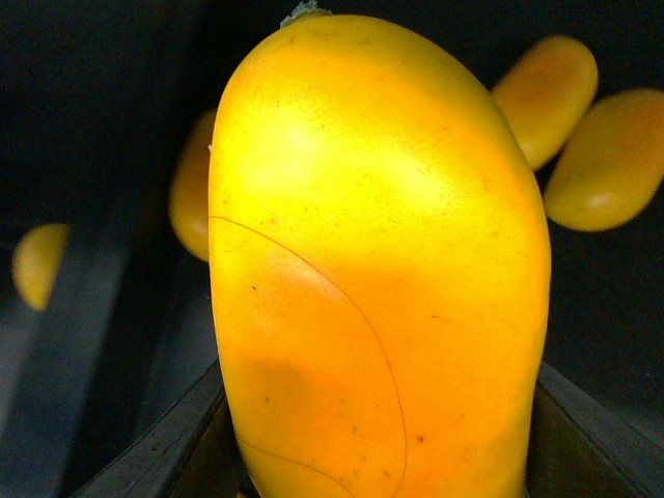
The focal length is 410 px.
yellow-orange mango position in the image: (374,259)
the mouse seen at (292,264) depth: Not visible
